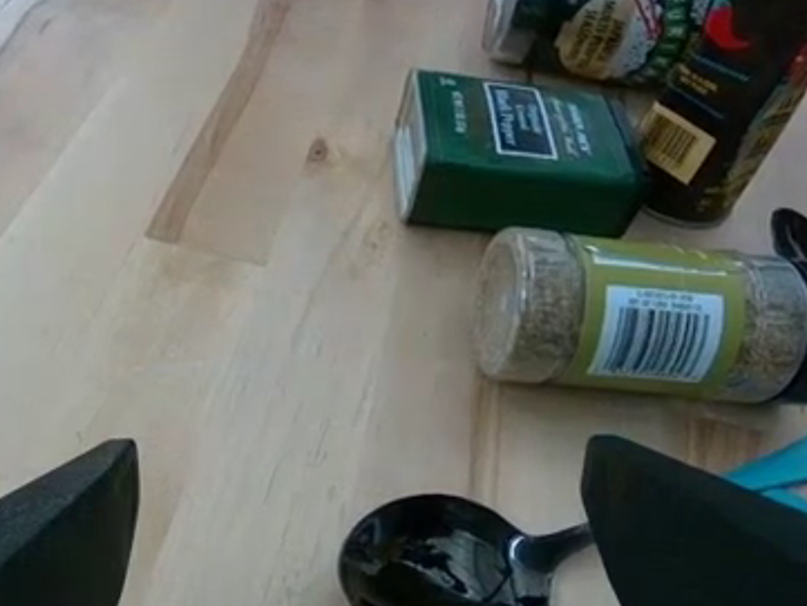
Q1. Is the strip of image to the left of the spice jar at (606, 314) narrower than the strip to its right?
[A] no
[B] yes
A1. A

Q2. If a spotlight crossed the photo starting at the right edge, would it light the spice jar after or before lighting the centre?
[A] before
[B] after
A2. A

